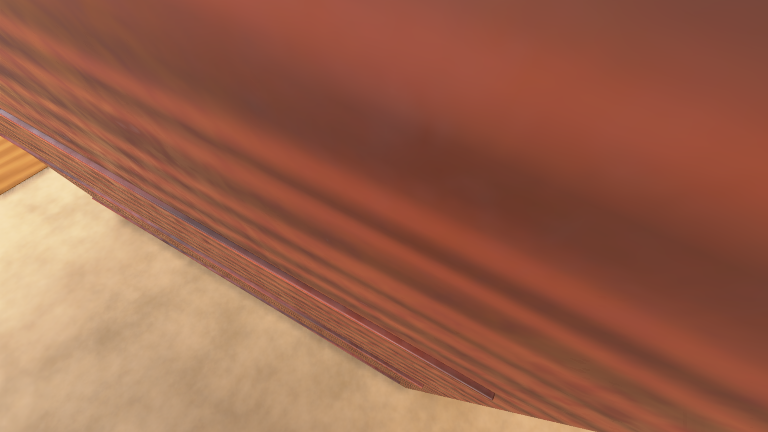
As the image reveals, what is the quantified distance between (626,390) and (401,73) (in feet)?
0.714

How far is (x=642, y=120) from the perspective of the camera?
6.1 cm

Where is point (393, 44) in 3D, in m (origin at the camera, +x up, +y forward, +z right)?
(0.043, 0.074, 0.002)

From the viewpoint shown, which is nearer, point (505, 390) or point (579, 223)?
point (579, 223)

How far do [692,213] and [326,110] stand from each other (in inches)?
4.28

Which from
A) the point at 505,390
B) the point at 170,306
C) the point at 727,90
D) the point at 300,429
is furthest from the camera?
the point at 170,306

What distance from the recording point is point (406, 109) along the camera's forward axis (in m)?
0.088

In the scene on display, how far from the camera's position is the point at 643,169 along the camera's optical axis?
0.068m

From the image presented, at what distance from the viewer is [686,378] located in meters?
0.130

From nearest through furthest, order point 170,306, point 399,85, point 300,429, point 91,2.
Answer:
1. point 399,85
2. point 91,2
3. point 300,429
4. point 170,306

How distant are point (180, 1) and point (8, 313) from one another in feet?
6.991

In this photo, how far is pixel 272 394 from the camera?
1.281m

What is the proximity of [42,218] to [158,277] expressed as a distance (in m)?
0.759

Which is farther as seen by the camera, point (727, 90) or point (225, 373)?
point (225, 373)

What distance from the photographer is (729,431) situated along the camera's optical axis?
5.89 inches

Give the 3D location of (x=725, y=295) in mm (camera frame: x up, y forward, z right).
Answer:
(-23, 85, 99)

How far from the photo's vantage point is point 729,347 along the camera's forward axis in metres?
0.101

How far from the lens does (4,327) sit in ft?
4.302

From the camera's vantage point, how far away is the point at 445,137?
0.089 m

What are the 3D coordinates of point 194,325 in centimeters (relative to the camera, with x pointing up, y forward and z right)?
(-51.9, 138.4, -89.8)

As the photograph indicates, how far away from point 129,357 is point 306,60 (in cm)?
177.3

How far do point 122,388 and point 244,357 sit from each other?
49.1 cm

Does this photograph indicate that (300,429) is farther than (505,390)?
Yes
